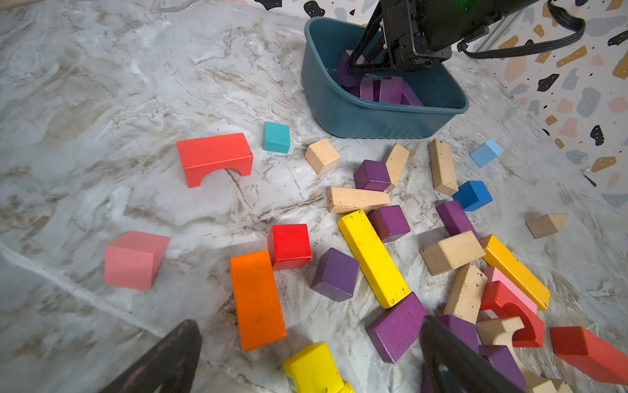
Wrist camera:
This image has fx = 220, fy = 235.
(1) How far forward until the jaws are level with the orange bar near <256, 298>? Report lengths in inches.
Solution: 1.8 in
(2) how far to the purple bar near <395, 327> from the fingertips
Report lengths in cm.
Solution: 12.9 cm
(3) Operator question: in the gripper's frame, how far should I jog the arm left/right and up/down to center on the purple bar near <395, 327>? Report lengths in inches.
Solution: 2.9 in right, 3.5 in down
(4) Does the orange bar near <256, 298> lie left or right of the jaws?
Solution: left
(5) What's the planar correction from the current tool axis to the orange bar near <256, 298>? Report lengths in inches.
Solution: 1.5 in left, 1.5 in down
